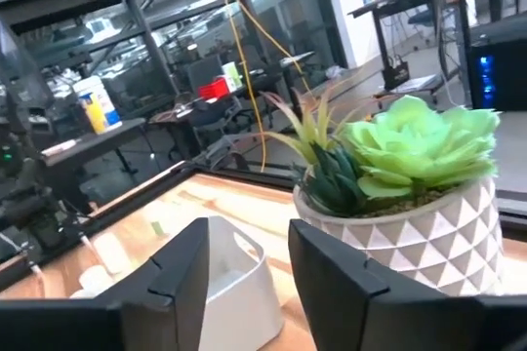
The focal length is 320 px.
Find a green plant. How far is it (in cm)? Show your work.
Pixel: (420, 149)
Opposite edges: (360, 163), (498, 119)
Size in pixels = sqrt((498 - 360)**2 + (163 - 119)**2) = 145 px
Physical size ~ 8.4 cm
Distance from the camera = focal length * physical size / size in pixels = 320 * 8.4 / 145 = 18.5 cm
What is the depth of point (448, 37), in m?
3.047
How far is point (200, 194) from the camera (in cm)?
70.1
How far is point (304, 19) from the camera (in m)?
4.317
